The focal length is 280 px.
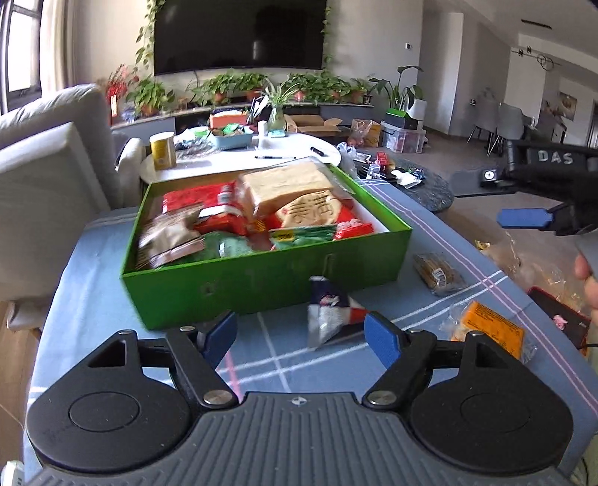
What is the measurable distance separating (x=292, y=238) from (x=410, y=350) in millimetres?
191

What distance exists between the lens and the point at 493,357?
0.07 meters

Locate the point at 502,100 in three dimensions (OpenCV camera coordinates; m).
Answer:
(3.702, -2.733, 3.483)

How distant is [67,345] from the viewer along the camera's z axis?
0.631 ft

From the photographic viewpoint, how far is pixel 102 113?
15.90 inches

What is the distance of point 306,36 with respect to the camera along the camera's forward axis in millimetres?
2022

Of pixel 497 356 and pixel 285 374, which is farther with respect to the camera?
pixel 285 374

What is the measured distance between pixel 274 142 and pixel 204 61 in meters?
1.53

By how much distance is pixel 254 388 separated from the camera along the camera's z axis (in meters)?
0.19

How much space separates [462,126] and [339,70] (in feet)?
8.04

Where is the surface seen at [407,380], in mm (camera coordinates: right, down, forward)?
(30, 35, 67)

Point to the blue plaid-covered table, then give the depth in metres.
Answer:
[93,283], 0.264 metres

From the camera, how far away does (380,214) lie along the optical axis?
30.4cm

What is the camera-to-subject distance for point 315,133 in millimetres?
2095

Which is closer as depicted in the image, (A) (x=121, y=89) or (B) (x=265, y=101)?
(B) (x=265, y=101)

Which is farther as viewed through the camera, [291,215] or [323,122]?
[323,122]

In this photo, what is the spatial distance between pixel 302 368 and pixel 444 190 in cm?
103.7

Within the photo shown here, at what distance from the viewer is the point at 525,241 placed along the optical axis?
147.7cm
